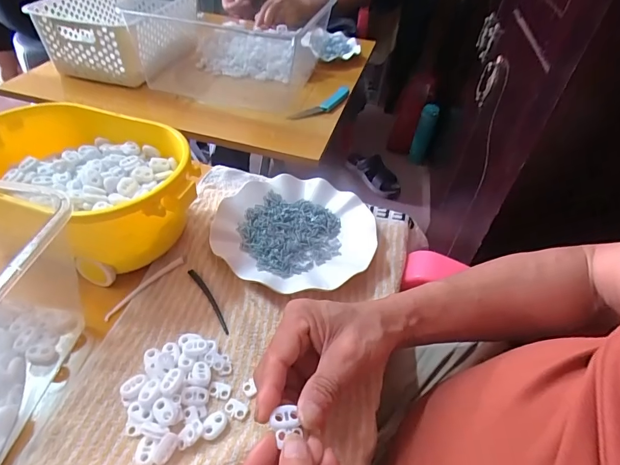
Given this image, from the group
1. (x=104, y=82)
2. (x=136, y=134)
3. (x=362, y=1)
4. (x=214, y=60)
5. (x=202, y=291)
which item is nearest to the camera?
(x=202, y=291)

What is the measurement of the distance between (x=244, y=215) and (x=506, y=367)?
1.013 ft

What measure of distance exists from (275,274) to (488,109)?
0.566m

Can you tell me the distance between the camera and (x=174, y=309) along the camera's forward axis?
1.255 ft

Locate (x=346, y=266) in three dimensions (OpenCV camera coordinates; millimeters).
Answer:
(39, 37, 429)

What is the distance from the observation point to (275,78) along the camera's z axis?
0.805 m

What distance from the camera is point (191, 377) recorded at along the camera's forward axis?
1.080ft

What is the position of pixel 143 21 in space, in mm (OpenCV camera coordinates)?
(-281, -355, 652)

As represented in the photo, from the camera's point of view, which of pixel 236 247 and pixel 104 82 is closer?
pixel 236 247

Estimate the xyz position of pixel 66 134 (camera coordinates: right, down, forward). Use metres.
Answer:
(-0.288, -0.115, 0.453)

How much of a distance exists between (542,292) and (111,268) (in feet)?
1.334

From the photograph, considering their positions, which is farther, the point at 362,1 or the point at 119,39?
the point at 362,1

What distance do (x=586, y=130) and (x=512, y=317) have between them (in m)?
0.239

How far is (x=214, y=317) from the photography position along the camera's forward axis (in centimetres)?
38.0

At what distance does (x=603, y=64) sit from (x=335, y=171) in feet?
3.536

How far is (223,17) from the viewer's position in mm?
1053

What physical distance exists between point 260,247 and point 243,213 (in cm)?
5.9

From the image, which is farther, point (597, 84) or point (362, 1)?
point (362, 1)

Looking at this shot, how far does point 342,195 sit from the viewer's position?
1.650ft

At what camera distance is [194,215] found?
0.472 m

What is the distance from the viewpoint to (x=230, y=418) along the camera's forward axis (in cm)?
31.5

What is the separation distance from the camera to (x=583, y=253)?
1.282 feet

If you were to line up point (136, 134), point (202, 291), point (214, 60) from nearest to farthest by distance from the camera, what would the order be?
point (202, 291) → point (136, 134) → point (214, 60)
